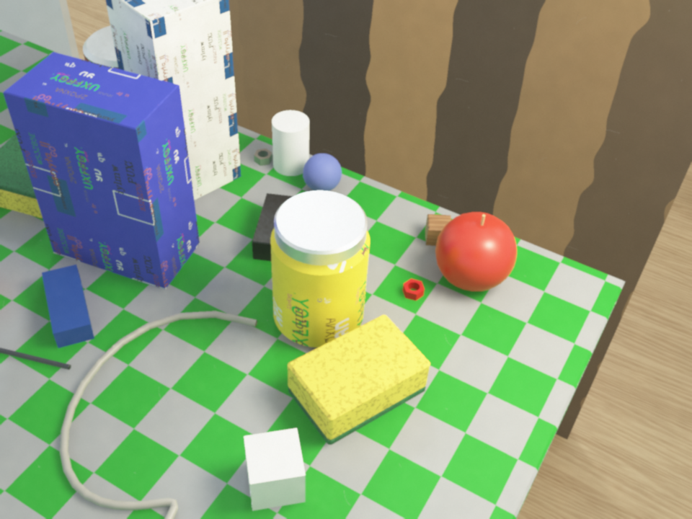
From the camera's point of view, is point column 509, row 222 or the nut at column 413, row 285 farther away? Point column 509, row 222
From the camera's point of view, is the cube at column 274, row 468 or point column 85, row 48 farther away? Point column 85, row 48
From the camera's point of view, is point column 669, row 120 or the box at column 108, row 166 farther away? Point column 669, row 120
